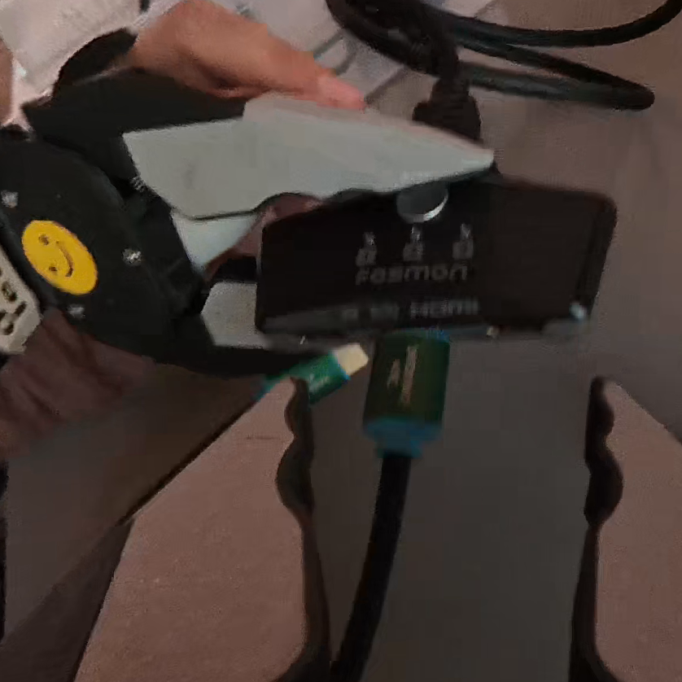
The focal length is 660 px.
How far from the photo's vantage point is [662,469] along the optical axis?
0.094 metres

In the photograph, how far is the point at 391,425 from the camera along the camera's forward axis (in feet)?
0.500

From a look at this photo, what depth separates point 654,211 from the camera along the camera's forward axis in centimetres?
25.8

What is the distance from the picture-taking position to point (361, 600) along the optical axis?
15.8 cm

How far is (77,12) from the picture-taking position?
552mm

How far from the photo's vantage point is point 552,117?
1.067 feet

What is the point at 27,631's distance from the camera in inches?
3.08
